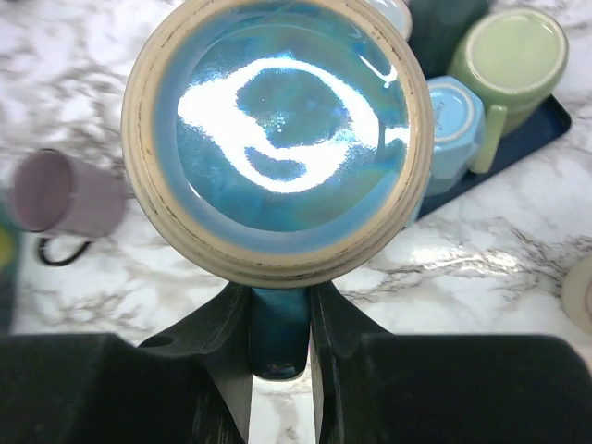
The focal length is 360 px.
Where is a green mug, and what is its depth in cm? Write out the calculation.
Position in the image: (511, 57)
Endpoints: (456, 50), (533, 111)
Apparent span = √((533 - 456)² + (111 - 50)²) = 98 px
Physical span ≈ 8.3 cm
Distance = focal length × physical span / apparent span = 360 × 8.3 / 98 = 30.5 cm
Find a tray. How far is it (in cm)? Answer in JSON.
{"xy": [549, 122], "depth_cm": 35.3}
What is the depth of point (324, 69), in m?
0.088
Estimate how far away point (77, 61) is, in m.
0.496
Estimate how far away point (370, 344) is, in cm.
3.9
